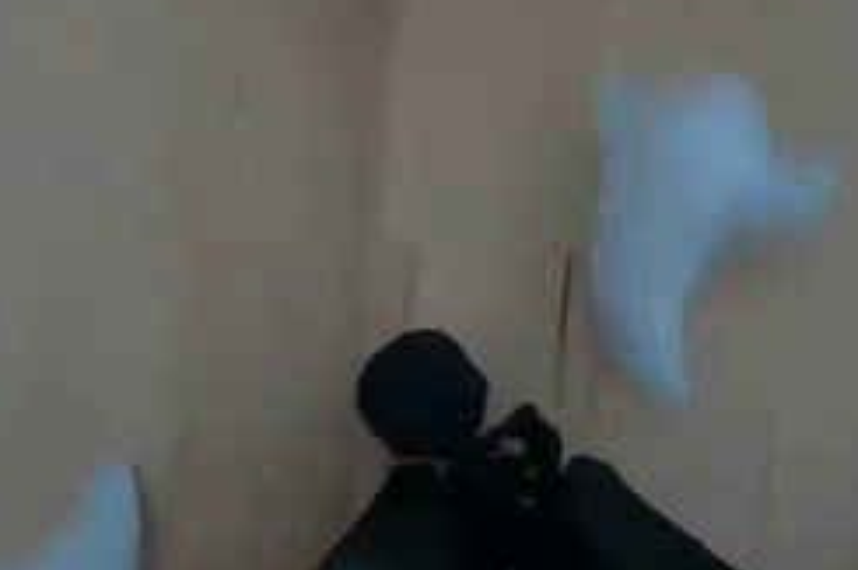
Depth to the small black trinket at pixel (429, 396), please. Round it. It's 0.11 m away.
